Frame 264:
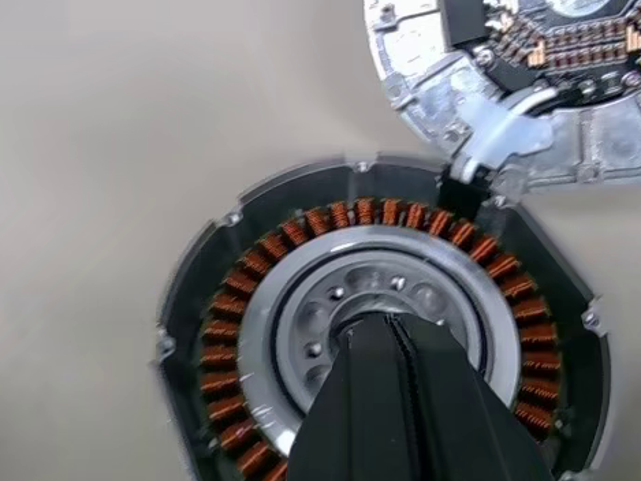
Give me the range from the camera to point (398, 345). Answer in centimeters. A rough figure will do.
~8 cm
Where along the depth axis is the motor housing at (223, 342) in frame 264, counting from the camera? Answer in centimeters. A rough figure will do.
~12 cm
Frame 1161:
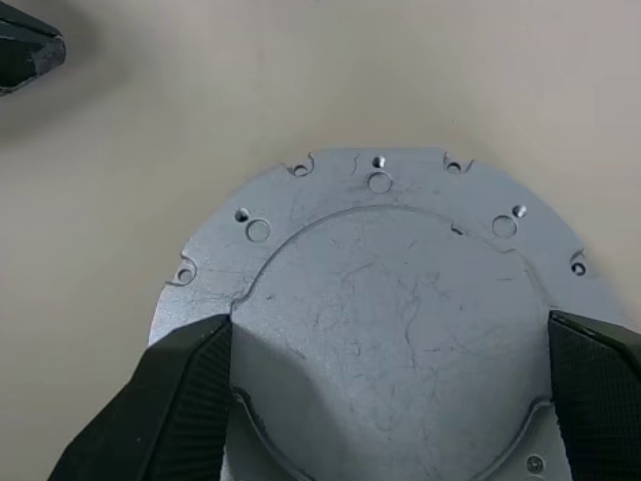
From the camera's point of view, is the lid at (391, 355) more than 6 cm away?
yes
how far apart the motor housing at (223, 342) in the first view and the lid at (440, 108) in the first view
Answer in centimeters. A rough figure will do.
~7 cm
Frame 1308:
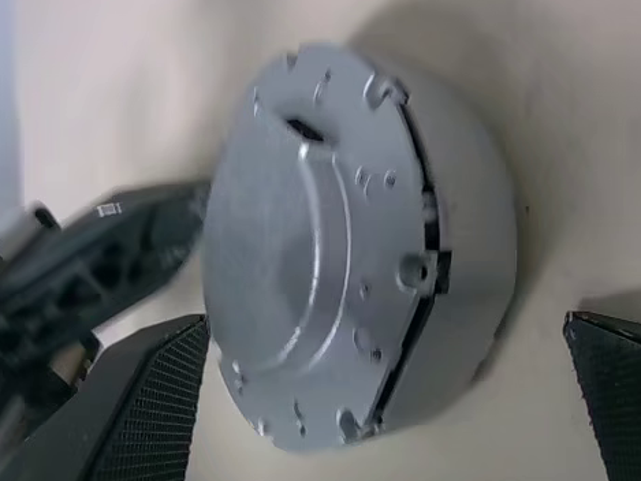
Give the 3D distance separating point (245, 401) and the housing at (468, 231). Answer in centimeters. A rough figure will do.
~7 cm
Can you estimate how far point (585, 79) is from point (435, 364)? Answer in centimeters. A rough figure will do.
~6 cm
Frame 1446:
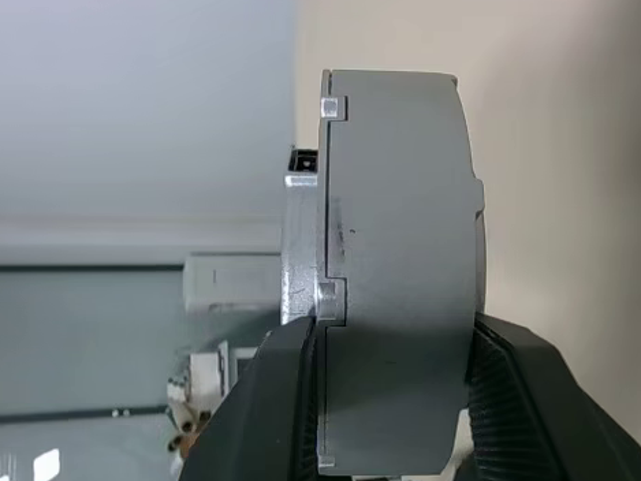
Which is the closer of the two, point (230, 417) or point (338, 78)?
point (230, 417)
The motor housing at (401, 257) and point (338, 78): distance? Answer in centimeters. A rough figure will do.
~4 cm
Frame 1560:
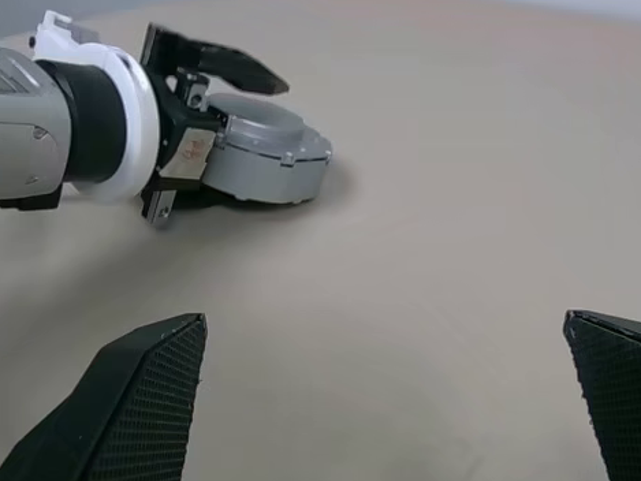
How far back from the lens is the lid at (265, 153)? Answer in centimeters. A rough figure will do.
~26 cm
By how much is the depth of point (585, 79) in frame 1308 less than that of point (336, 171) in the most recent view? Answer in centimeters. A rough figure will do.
22 cm
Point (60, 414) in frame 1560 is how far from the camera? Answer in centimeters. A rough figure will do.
~7 cm
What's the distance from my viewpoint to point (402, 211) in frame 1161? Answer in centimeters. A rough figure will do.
~10 cm
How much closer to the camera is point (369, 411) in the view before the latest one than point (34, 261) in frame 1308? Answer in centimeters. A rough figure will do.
5 cm
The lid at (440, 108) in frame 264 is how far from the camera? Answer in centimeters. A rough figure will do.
~13 cm
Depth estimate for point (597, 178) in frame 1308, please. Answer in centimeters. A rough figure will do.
~10 cm
